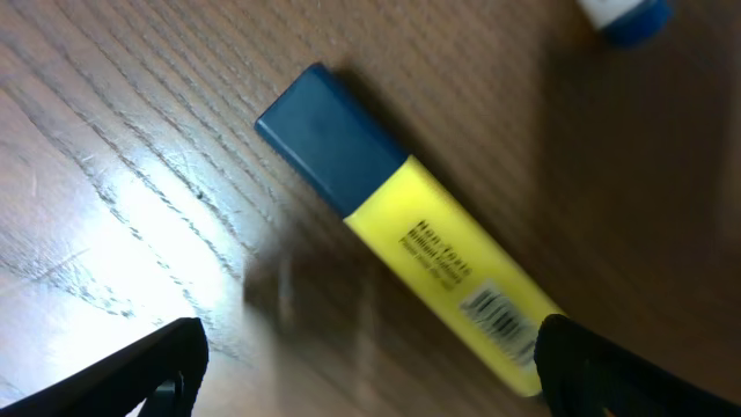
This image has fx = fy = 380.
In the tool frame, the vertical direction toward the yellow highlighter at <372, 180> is up.
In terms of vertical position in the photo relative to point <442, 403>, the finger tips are further up.
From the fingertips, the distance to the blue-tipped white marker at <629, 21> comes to 10.6 cm.
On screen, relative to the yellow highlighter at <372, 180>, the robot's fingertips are lower.
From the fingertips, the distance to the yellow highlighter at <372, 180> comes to 4.2 cm.
